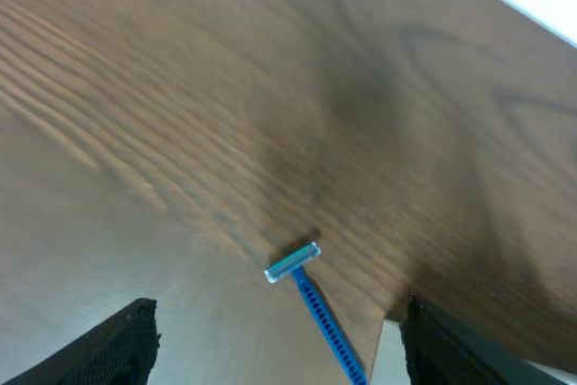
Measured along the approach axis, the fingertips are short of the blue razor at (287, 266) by 0.13 meters.
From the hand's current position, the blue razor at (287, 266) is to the right.
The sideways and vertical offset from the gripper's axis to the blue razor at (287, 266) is 0.01 meters right and 0.09 meters down.
